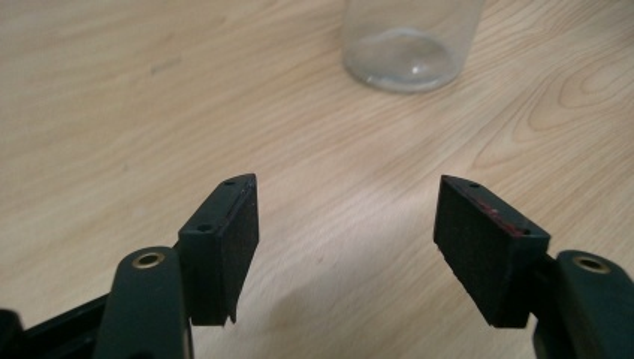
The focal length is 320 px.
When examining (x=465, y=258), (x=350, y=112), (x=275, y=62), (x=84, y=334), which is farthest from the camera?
(x=275, y=62)

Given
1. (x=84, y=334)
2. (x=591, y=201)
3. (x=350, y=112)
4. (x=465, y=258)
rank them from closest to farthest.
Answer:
(x=84, y=334)
(x=465, y=258)
(x=591, y=201)
(x=350, y=112)

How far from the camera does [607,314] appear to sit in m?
0.050

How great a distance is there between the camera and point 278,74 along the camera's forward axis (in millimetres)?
210

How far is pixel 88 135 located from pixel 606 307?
8.71 inches

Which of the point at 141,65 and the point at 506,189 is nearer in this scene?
the point at 506,189

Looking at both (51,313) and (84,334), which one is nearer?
(84,334)

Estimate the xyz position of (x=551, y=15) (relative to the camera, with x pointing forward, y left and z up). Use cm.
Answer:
(24.4, -17.9, 12.4)

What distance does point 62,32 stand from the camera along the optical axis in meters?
0.253

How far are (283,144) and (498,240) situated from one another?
4.75 inches

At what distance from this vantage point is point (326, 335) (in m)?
0.113

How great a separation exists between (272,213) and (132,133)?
0.099m

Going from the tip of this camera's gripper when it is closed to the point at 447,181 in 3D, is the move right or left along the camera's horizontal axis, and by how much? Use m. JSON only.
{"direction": "right", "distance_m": 0.027}

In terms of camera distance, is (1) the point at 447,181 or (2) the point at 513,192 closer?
(1) the point at 447,181

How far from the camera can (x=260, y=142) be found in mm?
172

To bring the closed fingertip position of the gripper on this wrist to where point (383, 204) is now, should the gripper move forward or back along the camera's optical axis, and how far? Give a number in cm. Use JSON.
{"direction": "forward", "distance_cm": 3.4}

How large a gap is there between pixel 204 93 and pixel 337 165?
0.329ft

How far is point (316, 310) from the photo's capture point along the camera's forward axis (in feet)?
0.389

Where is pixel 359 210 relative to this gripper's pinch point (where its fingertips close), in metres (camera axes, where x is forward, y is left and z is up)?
(0.032, -0.009, -0.007)

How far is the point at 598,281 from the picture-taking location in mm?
57

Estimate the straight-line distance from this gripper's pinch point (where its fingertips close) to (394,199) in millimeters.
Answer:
43

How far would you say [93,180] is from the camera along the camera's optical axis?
16.0cm

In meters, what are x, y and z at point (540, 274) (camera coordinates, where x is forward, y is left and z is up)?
(0.065, -0.045, -0.019)

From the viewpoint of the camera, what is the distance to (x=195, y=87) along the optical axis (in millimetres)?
204

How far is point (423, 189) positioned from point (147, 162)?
139 mm

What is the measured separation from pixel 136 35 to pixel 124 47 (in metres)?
0.017

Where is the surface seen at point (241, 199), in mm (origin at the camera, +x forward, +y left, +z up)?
(84, 19, -5)
